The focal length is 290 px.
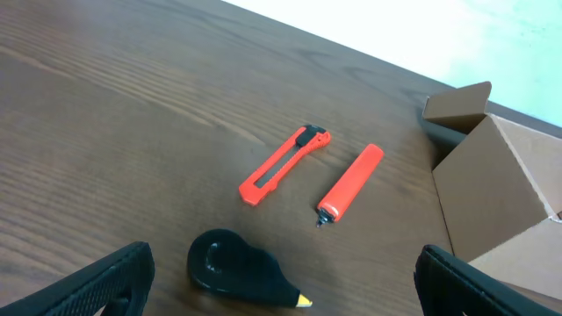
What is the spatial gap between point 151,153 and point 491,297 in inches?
10.73

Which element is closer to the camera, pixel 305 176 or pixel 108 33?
pixel 305 176

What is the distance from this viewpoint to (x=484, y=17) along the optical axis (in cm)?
49.9

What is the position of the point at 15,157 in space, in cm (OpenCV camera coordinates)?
(-22.0, -0.1, 23.2)

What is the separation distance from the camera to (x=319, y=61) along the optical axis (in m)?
0.494

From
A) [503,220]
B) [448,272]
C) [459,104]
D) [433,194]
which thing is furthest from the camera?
[459,104]

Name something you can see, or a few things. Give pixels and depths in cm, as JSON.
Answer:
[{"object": "orange knife", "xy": [283, 164], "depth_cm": 29.4}, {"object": "black dispenser", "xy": [237, 272], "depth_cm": 20.4}]

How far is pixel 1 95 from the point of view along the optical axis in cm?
26.8

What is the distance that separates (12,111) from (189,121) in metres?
0.155

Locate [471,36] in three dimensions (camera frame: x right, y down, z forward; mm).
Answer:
(348, -226, 521)

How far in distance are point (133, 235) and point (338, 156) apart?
0.743 feet

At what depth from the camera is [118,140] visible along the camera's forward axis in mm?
270

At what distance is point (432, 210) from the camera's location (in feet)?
1.065

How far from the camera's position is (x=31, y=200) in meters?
0.213

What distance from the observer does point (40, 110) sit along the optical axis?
10.60 inches

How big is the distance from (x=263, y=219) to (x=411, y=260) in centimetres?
14.7

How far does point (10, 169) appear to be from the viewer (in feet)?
0.734

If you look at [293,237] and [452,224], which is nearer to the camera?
[293,237]
